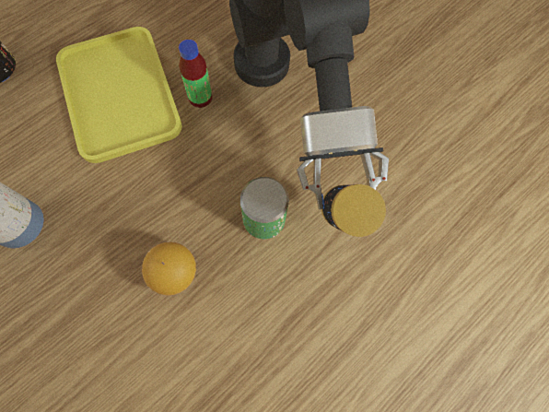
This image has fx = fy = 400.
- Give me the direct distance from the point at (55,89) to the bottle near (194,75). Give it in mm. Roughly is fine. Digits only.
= 311
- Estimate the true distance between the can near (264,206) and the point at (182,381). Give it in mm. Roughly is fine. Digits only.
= 299
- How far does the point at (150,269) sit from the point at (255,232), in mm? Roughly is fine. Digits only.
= 175
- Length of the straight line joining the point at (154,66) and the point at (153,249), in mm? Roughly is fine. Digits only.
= 393
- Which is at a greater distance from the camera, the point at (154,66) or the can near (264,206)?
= point at (154,66)
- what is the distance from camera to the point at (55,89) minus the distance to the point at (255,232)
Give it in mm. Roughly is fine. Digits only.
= 117
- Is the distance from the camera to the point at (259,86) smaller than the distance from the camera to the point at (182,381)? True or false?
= false
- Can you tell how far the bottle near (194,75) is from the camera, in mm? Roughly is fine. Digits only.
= 685
